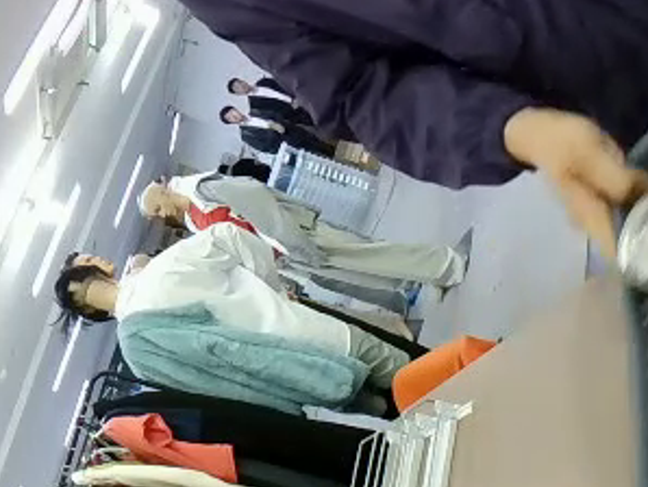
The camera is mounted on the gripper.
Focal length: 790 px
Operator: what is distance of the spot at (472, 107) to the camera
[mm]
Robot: 680 millimeters.
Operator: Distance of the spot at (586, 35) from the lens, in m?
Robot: 0.665 meters.
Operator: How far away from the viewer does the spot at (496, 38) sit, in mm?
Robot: 669 millimeters.
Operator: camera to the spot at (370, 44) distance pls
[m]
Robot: 0.735 meters.
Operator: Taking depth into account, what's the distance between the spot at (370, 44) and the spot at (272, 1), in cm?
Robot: 10.0 centimeters.
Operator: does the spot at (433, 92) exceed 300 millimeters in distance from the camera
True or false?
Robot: True.
